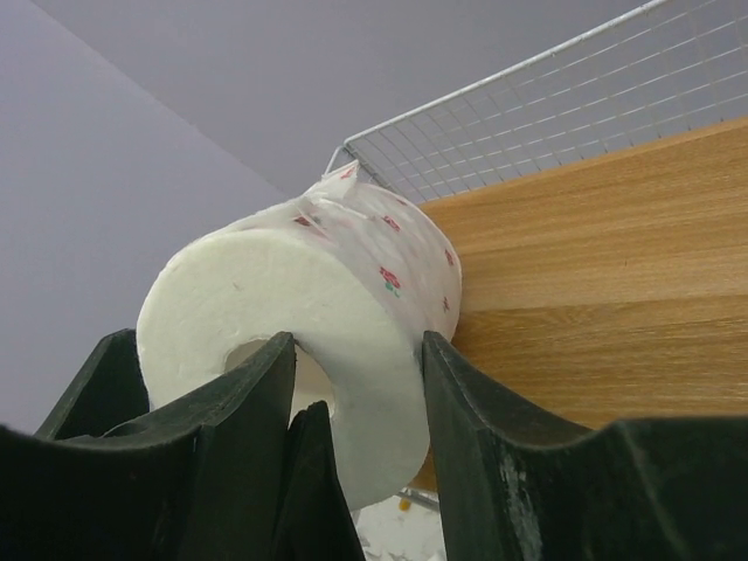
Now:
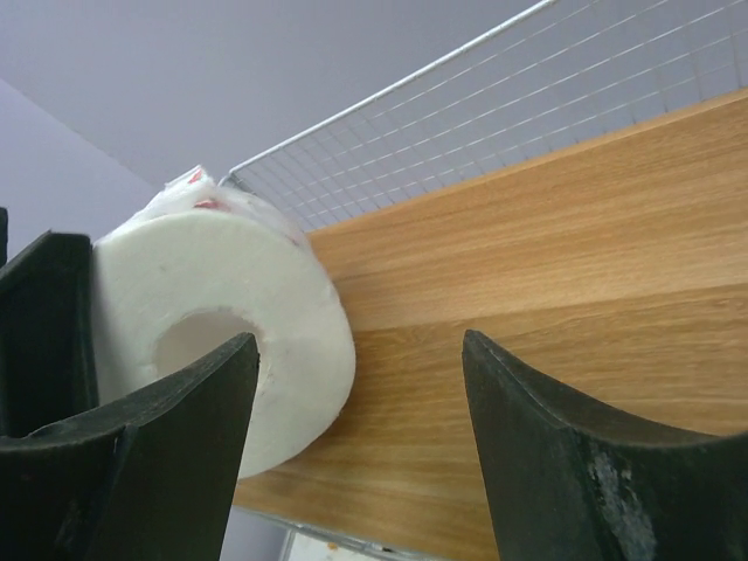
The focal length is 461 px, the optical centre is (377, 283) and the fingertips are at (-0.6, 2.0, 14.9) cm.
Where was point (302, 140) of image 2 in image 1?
[417, 115]
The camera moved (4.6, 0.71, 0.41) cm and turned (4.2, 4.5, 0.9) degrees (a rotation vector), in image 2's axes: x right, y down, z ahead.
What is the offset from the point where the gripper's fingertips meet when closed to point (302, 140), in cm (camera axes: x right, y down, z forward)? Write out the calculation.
Match in image 1: (417, 115)
Lens distortion: small
Without the rotation = (417, 115) rotated by (-4.2, -4.5, -0.9) degrees = (378, 153)
Shift in x = 378 − 302 = 76 px
Pixels from centre = 378 − 377 = 1 px
Depth = (focal length × move right − pixels from centre × move ahead) / shift = (461 × 4.6 − 1 × 0.41) / 76 = (2120.6 − 0.41) / 76 = 2120.19 / 76 = 27.9 cm
Right of the camera = (x − centre x) × depth / focal length = (302 − 377) × 27.9 / 461 = -4.5 cm
Down from the camera = (y − centre y) × depth / focal length = (140 − 283) × 27.9 / 461 = -8.7 cm
Offset = (right, down, depth) − fingertips = (-4.5, -8.7, 27.9) − (-0.6, 2.0, 14.9) = (-3.9, -10.7, 13.0) cm
Between the fingers? no
